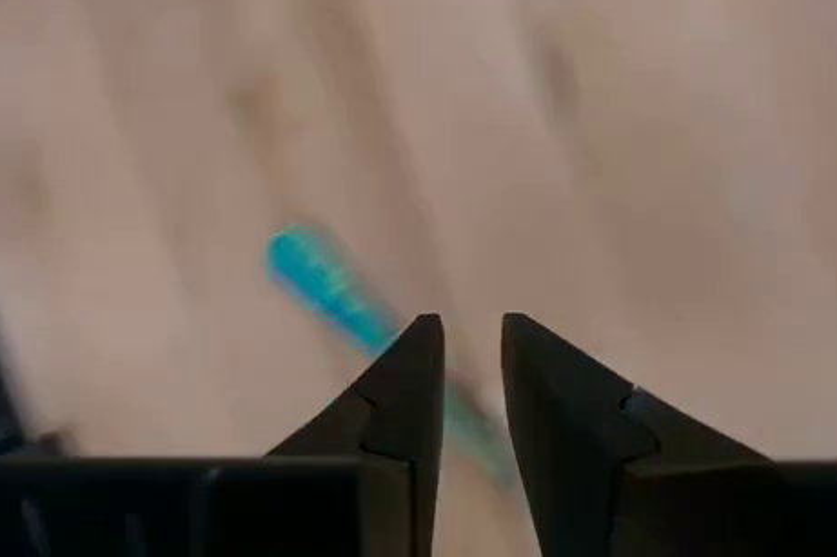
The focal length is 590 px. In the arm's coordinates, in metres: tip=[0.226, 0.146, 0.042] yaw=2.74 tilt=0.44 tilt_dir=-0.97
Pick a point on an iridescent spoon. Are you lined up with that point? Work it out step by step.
Iridescent spoon: at (324, 289)
Where the gripper would land: (536, 279)
Offset right in the image ≈ -0.064 m
Offset up in the image ≈ -0.008 m
Image right, in the arm's axes = (cos(yaw), sin(yaw)) = (cos(2.74), sin(2.74)) = (-0.920, 0.391)
Image up, in the arm's axes = (-sin(yaw), cos(yaw)) = (-0.391, -0.920)
Move = offset right × image right + offset up × image up = -0.064 × (-0.920, 0.391) + (-0.008) × (-0.391, -0.920) = (0.062, -0.018) m
New position = tip + move = (0.226, 0.146) + (0.062, -0.018) = (0.288, 0.128) m
Length of the move = √(0.062² + (-0.018)²) = 0.065 m
Lined up (within 0.02 m)? 0.065 ≥ 0.02, so no
